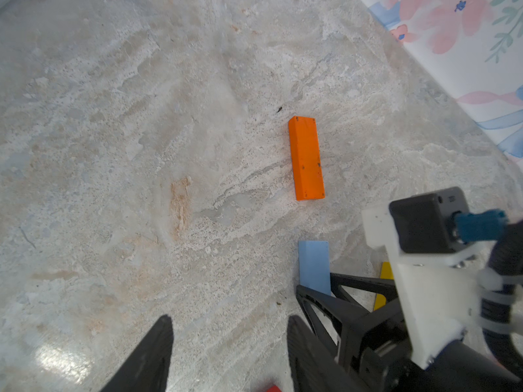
Q1. Would you say the white bracket is left or right of the gripper? Reply in plain English.
A1. Right.

Q2. Which way is the teal plug, left or right of the gripper jaws? Reply in plain English.
A2. Confirmed: right.

Q3. What distance is the white bracket from the camera at? Reply in plain English.
A3. Depth: 0.129 m.

Q4. From the camera, how far is the teal plug? Reply in plain English.
A4. The camera is 0.109 m from the teal plug.

